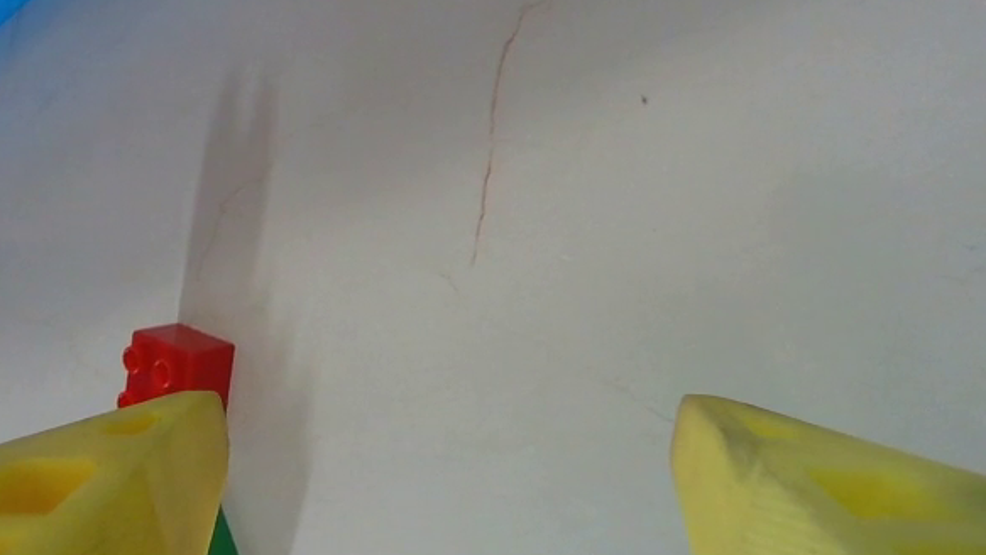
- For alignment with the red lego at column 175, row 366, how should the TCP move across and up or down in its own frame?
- 9.1 cm to the left, 8.0 cm down
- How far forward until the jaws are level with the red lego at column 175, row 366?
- About 10.1 cm
